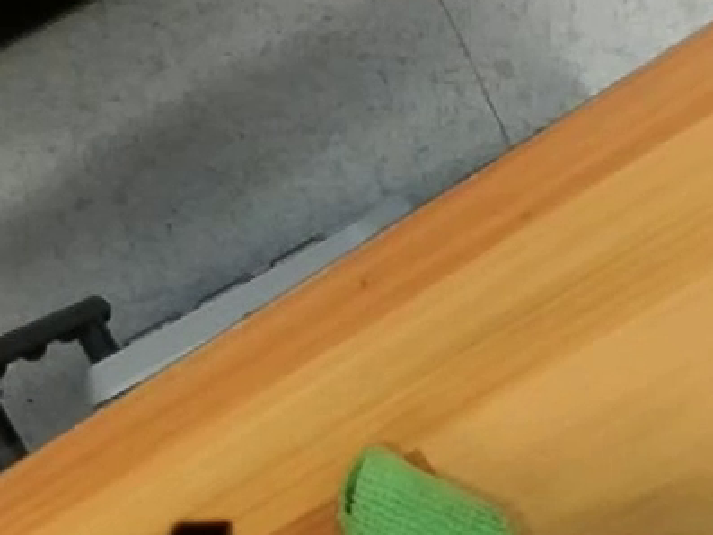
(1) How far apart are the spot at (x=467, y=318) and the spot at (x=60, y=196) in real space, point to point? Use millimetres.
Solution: 660 millimetres
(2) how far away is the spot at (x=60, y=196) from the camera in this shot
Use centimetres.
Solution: 92 centimetres
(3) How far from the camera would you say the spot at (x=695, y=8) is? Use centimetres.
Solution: 88 centimetres
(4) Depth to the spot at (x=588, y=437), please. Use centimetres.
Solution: 31 centimetres
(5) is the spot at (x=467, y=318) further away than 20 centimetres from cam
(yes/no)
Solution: Yes
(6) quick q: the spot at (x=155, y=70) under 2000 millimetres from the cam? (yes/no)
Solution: Yes
